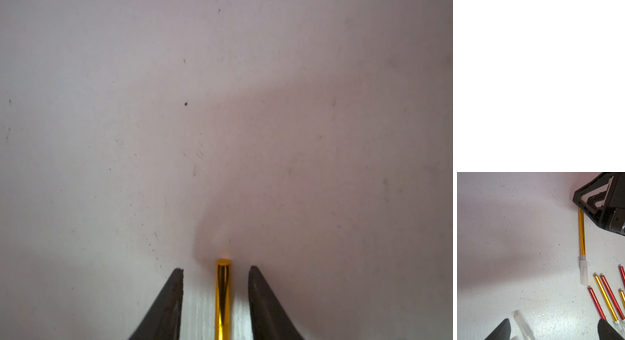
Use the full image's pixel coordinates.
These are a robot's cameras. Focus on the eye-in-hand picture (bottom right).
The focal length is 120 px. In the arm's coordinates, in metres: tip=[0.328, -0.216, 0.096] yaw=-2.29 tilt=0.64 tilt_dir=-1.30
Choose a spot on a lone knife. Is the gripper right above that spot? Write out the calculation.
Lone knife: pixel (581, 231)
Going straight down, the gripper lands at: (532, 300)
Error right in the picture ≈ 0.086 m
Error up in the picture ≈ 0.104 m
Picture right, in the arm's axes = (cos(yaw), sin(yaw)) = (cos(-2.29), sin(-2.29)) = (-0.659, -0.752)
Picture up, in the arm's axes = (-sin(yaw), cos(yaw)) = (0.752, -0.659)
Move = error right × picture right + error up × picture up = 0.086 × (-0.659, -0.752) + 0.104 × (0.752, -0.659) = (0.022, -0.133) m
New position = tip + move = (0.328, -0.216) + (0.022, -0.133) = (0.350, -0.349) m
Distance to move = √(0.022² + (-0.133)²) = 0.135 m
Lined up (within 0.02 m)? 0.135 ≥ 0.02, so no
